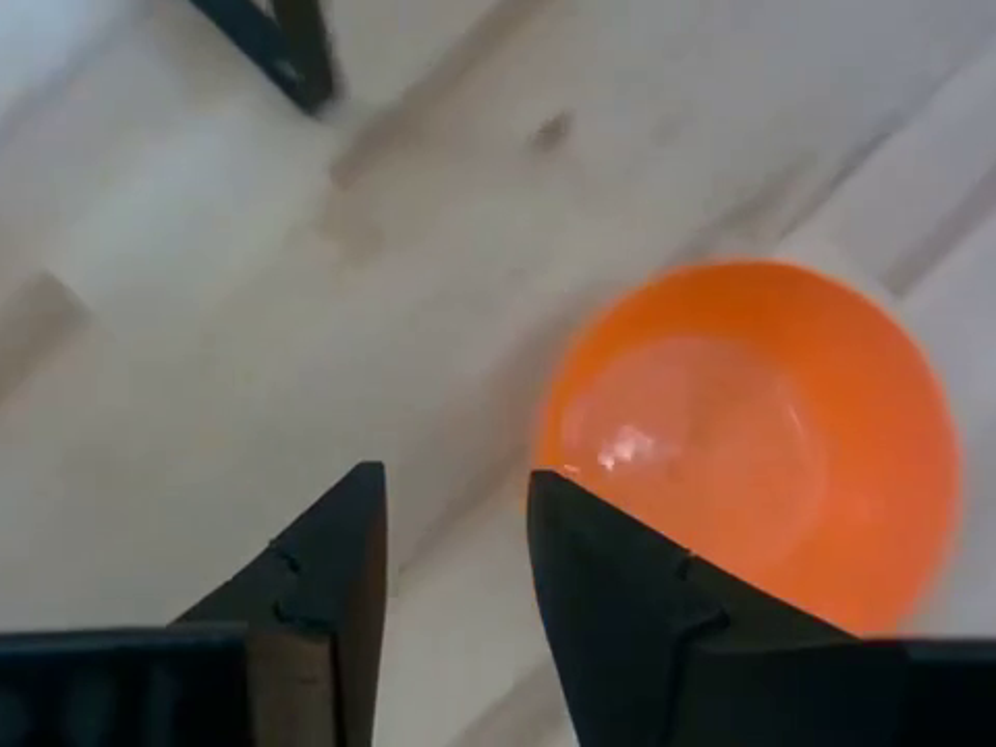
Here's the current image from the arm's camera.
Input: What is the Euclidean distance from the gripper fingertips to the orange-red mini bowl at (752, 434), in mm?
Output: Approx. 161 mm
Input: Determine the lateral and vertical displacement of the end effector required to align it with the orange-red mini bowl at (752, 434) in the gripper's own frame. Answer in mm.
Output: 108 mm right and 40 mm down
